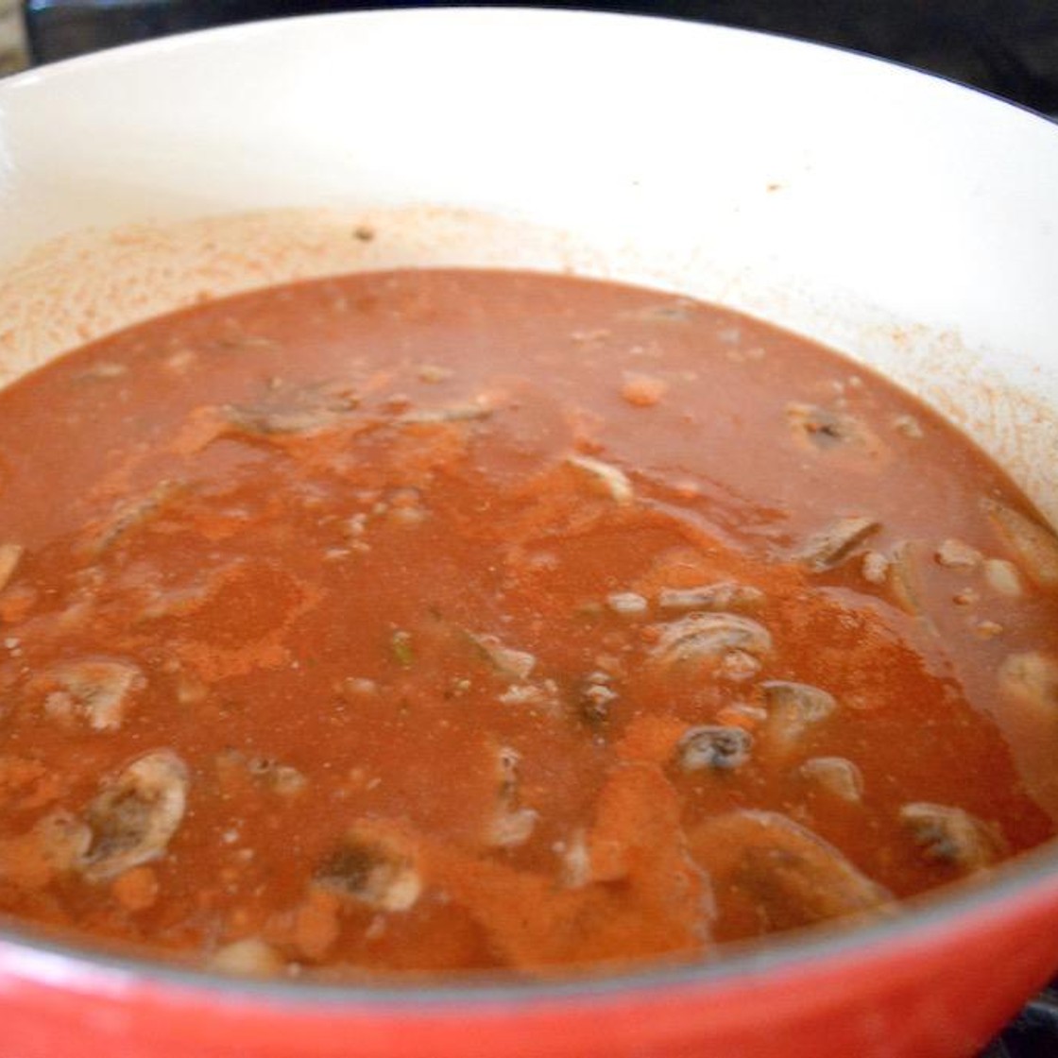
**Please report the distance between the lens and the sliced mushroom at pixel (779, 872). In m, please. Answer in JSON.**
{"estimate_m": 0.369}

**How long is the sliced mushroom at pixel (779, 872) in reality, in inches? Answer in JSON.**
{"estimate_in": 1.5}

